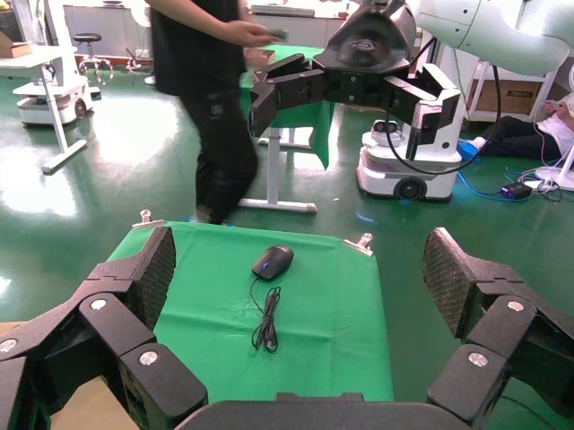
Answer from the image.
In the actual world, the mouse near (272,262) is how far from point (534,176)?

2.65 m

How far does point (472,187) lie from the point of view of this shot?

2.74 m

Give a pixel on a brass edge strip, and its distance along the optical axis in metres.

There isn't a brass edge strip in this view.

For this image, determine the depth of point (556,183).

2.66 m

